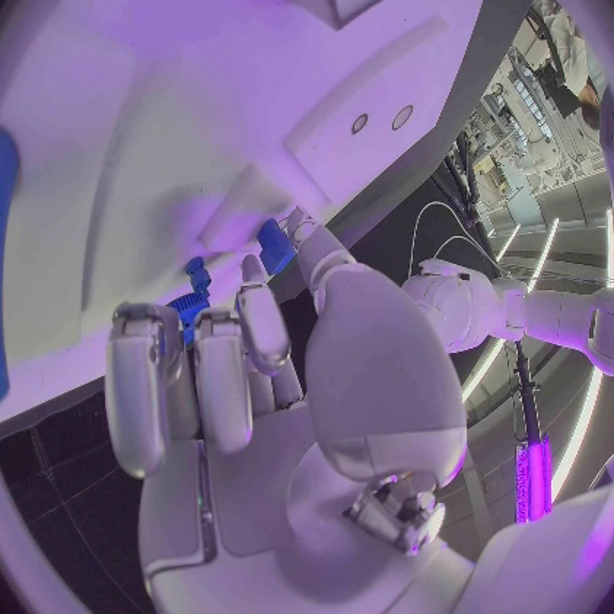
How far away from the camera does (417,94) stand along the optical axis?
95 millimetres

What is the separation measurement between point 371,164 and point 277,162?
0.11 meters

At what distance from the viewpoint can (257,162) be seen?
0.09m

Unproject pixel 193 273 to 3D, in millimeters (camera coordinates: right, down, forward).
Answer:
(-80, -18, 123)

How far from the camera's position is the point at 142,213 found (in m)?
0.06

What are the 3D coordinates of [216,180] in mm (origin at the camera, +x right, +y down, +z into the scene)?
(-43, -48, 80)

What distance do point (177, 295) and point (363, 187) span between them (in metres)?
0.22

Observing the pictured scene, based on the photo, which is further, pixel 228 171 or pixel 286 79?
pixel 228 171

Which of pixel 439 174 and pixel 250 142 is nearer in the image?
pixel 250 142

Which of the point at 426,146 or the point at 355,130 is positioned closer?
the point at 355,130

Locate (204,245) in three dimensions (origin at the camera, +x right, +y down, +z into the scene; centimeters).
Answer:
(-6.4, -3.0, 11.1)

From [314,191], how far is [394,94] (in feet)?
0.28

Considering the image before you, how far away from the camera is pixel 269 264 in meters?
0.13

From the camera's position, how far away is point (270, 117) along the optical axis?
0.07m

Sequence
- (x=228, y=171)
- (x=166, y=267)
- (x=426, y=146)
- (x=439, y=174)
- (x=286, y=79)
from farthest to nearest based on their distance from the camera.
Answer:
1. (x=439, y=174)
2. (x=426, y=146)
3. (x=166, y=267)
4. (x=228, y=171)
5. (x=286, y=79)

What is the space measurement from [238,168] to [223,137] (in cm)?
2.0

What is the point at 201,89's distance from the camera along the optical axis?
0.04 m

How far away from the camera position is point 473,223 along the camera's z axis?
517 millimetres

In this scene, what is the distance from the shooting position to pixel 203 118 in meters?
0.05

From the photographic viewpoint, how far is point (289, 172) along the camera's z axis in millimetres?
112

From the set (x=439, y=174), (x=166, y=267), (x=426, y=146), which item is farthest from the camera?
(x=439, y=174)

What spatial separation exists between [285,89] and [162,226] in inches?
2.99

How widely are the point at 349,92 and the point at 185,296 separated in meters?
0.17
